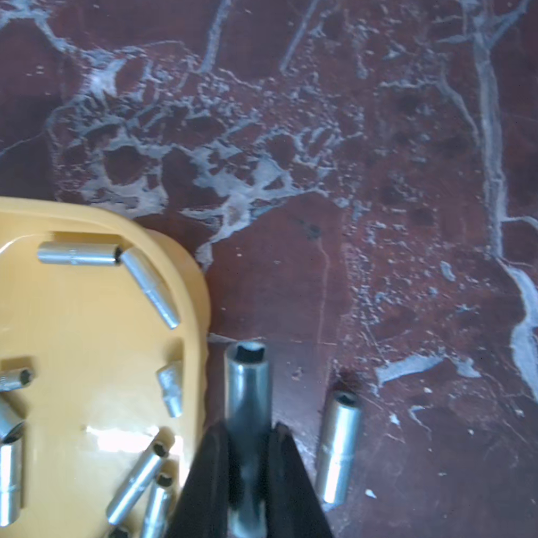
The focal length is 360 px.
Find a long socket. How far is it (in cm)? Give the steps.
Location: (148, 465)
Endpoints: (109, 523), (162, 443)
Span in the image = √((162 - 109)² + (523 - 443)²) = 96 px
Actual span ≈ 5.0 cm
Distance = focal length · actual span / span in the image = 360 · 5.0 / 96 = 18.8 cm
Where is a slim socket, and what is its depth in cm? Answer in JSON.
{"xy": [339, 432], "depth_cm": 17.6}
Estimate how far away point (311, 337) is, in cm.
19.2
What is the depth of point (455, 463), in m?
0.18
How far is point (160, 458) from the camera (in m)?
0.20
